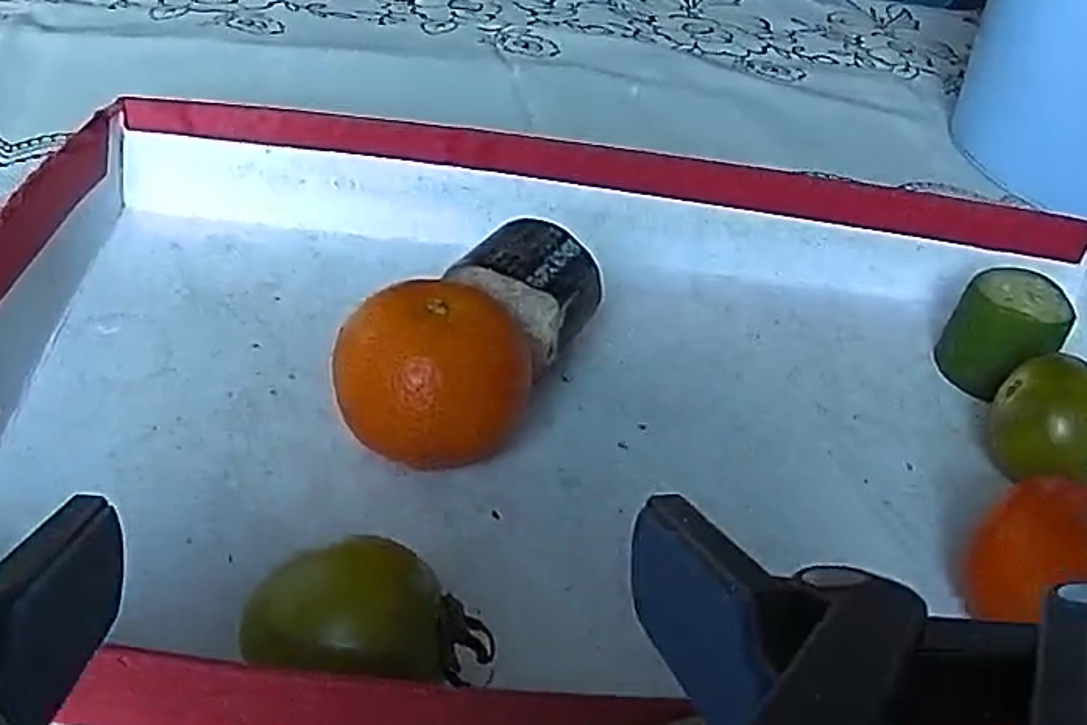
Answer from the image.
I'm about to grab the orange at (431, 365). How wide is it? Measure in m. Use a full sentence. The width of the orange at (431, 365) is 0.043 m.
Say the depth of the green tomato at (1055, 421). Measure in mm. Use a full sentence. The depth of the green tomato at (1055, 421) is 244 mm.
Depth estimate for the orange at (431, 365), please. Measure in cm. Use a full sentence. Along the camera's viewing axis, the orange at (431, 365) is 24.0 cm out.
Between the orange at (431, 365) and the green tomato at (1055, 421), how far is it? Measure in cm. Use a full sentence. Between the green tomato at (1055, 421) and the orange at (431, 365), the distance is 15.2 cm.
